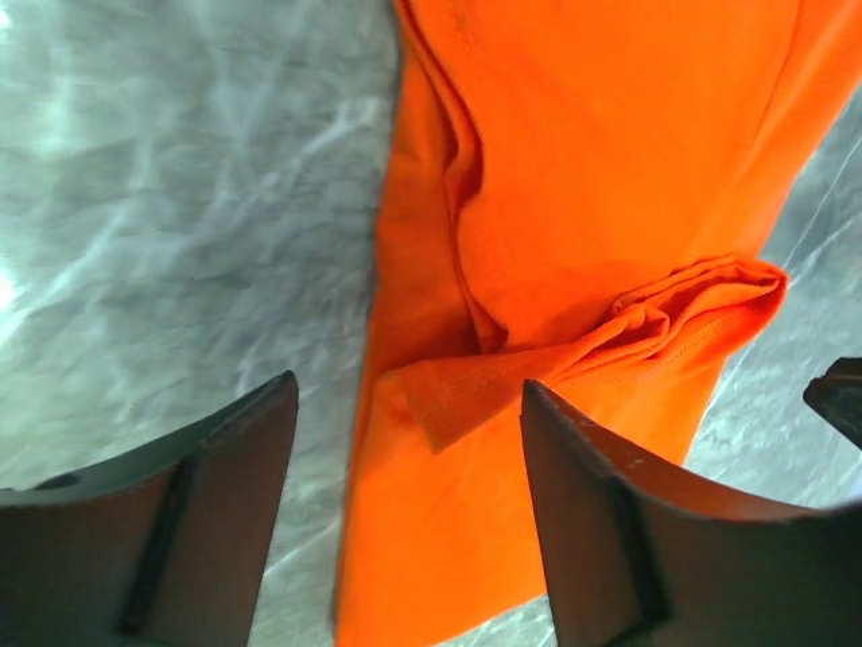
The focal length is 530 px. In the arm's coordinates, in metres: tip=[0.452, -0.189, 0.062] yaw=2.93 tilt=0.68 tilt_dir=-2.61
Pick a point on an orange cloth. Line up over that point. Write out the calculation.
Orange cloth: pixel (594, 151)
Spot straight below the gripper: (346, 328)
Offset right in the image ≈ 0.092 m
Offset up in the image ≈ 0.057 m
Image right, in the arm's axes = (cos(yaw), sin(yaw)) = (cos(2.93), sin(2.93)) = (-0.978, 0.210)
Image up, in the arm's axes = (-sin(yaw), cos(yaw)) = (-0.210, -0.978)
Move = offset right * image right + offset up * image up = 0.092 * (-0.978, 0.210) + 0.057 * (-0.210, -0.978) = (-0.102, -0.036) m
Target = tip + move = (0.452, -0.189) + (-0.102, -0.036) = (0.350, -0.225) m
Length of the move = sqrt((-0.102)^2 + (-0.036)^2) = 0.108 m
Lined up before the move (within 0.02 m)? 0.108 >= 0.02, so no
